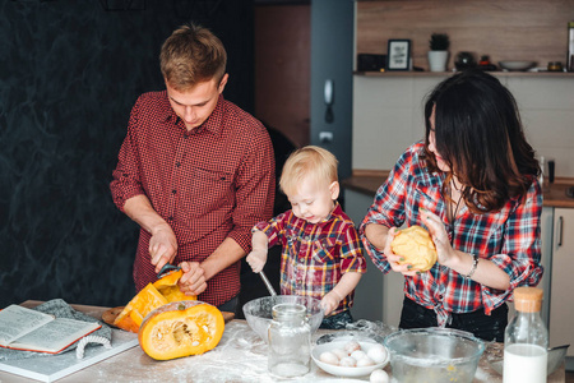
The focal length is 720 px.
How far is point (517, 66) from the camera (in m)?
4.16
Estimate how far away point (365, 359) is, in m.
1.68
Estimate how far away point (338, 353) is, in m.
1.73
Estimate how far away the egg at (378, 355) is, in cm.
171.5
